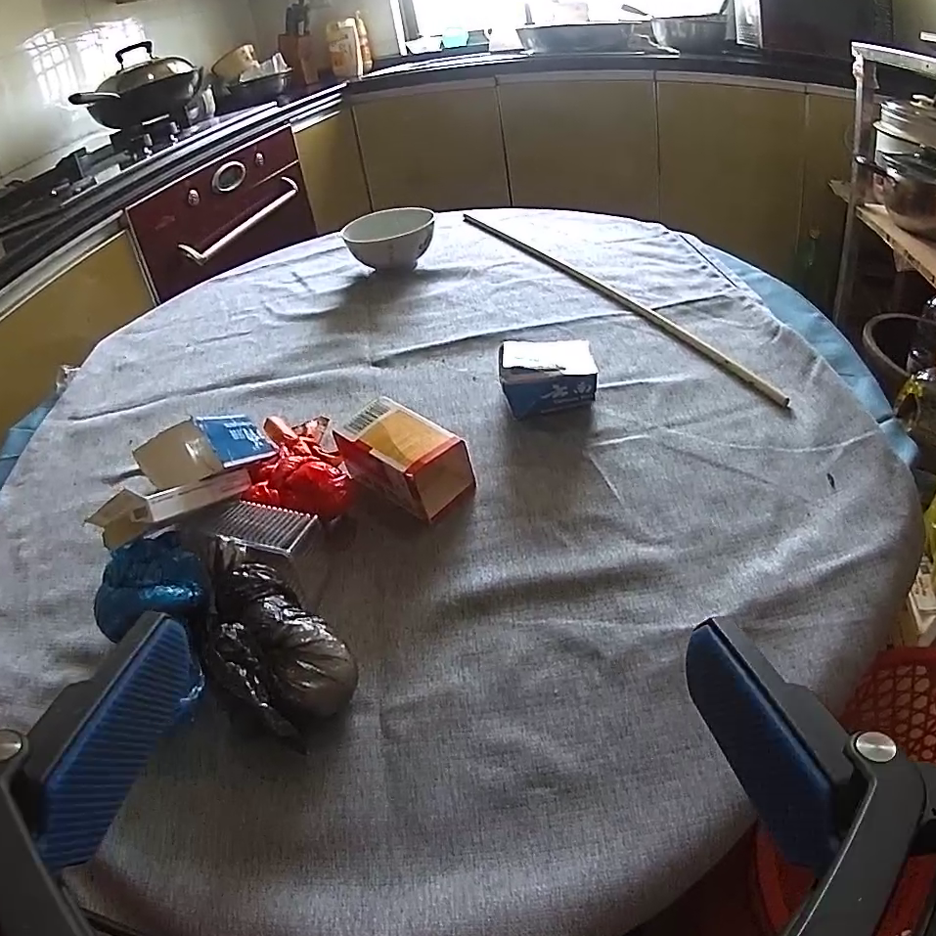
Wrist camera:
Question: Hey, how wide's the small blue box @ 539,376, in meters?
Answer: It's about 0.070 m across.

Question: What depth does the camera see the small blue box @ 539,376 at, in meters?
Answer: It's about 0.424 m away.

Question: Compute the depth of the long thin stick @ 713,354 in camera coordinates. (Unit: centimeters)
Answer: 47.7 cm.

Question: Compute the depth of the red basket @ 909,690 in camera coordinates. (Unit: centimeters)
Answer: About 29.1 cm.

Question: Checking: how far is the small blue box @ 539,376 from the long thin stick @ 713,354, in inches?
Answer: Straight line: 7.0 in.

